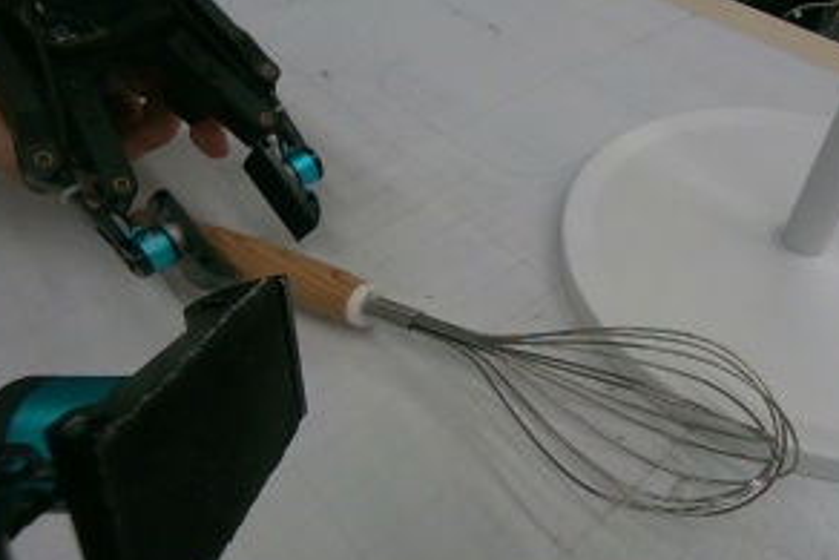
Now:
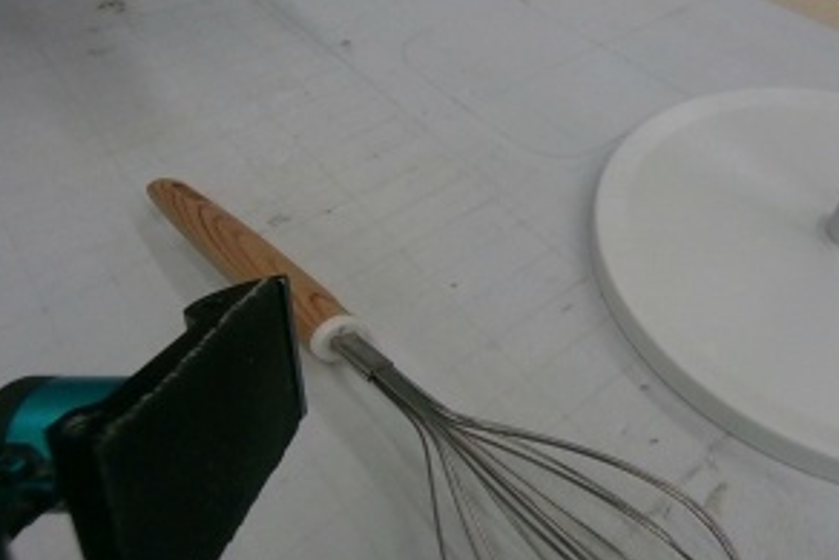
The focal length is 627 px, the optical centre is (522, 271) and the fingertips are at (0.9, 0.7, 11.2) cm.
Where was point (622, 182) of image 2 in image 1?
[588, 198]
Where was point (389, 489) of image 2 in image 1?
[379, 480]
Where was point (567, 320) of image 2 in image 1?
[537, 327]
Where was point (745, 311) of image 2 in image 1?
[705, 315]
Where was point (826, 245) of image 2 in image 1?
[781, 253]
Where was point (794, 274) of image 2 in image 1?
[751, 280]
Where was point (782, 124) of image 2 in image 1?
[740, 142]
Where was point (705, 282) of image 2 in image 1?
[667, 289]
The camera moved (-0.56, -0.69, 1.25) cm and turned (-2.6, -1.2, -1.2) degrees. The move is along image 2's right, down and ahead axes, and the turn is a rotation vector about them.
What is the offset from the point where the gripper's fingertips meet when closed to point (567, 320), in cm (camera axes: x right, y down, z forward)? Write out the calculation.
In image 1: (537, 327)
Lens distortion: small
Without the rotation = (537, 327) rotated by (2.6, 1.2, 1.2) degrees = (549, 299)
Disparity in y = 299 − 320 = -21 px
Pixels from centre = 299 − 271 = 28 px
Depth = (focal length × move down − pixels from centre × move ahead) / disparity = (627 × (-0.69) − 28 × 1.25) / (-21) = (-432.63 − 35) / (-21) = -467.63 / (-21) = 22.3 cm
Right of the camera = (x − centre x) × depth / focal length = (567 − 522) × 22.3 / 627 = 1.6 cm
Down from the camera = (y − centre y) × depth / focal length = (320 − 271) × 22.3 / 627 = 1.7 cm
Offset = (right, down, depth) − fingertips = (1.6, 1.7, 22.3) − (0.9, 0.7, 11.2) = (0.7, 1.0, 11.1) cm
Between the fingers? no
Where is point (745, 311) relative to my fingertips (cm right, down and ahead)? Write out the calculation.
In image 1: (705, 315)
Lens distortion: small
Without the rotation = (705, 315) rotated by (2.6, 1.2, 1.2) degrees = (718, 291)
Disparity in x = 718 − 745 = -27 px
Pixels from centre = 718 − 522 = 196 px
Depth = (focal length × move right − pixels from centre × move ahead) / disparity = (627 × (-0.56) − 196 × 1.25) / (-27) = (-351.12 − 245) / (-27) = -596.12 / (-27) = 22.1 cm
Right of the camera = (x − centre x) × depth / focal length = (745 − 522) × 22.1 / 627 = 7.9 cm
Down from the camera = (y − centre y) × depth / focal length = (311 − 271) × 22.1 / 627 = 1.4 cm
Offset = (right, down, depth) − fingertips = (7.9, 1.4, 22.1) − (0.9, 0.7, 11.2) = (7.0, 0.7, 10.9) cm
Between the fingers? no
